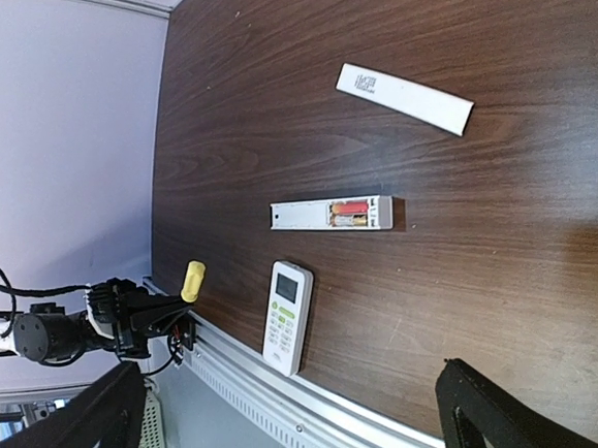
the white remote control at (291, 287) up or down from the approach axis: down
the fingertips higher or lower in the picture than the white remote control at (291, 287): lower
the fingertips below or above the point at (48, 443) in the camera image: above
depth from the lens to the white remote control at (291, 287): 387 millimetres
